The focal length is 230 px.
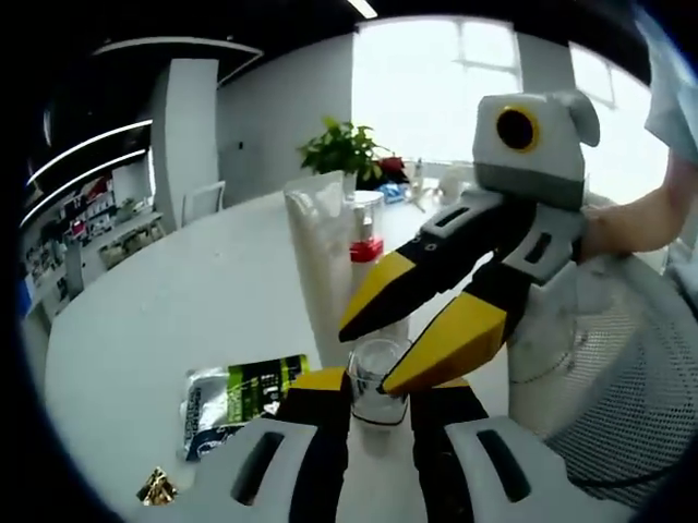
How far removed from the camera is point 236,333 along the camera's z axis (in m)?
0.262

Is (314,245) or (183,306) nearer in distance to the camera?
(314,245)

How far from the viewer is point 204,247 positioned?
53.6 centimetres

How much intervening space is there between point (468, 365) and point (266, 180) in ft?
9.722

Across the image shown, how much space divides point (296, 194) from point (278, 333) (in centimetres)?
21.8

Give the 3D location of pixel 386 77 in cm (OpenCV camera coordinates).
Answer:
(14.7, -182.2, 165.3)

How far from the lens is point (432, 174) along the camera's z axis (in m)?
1.885

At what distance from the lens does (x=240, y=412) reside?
0.537 ft

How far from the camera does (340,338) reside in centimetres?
10.2

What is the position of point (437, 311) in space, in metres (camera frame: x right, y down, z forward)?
(0.091, 0.058, 0.303)

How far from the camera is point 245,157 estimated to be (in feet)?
7.876

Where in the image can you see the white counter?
[165, 316]

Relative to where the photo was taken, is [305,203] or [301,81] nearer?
[305,203]

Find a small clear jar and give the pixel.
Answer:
(376,405)

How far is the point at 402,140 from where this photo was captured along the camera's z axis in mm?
1918

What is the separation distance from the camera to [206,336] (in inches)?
9.89

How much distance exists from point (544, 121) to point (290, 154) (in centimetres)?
269.3

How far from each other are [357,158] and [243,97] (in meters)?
2.639

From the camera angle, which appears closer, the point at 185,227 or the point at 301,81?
the point at 185,227
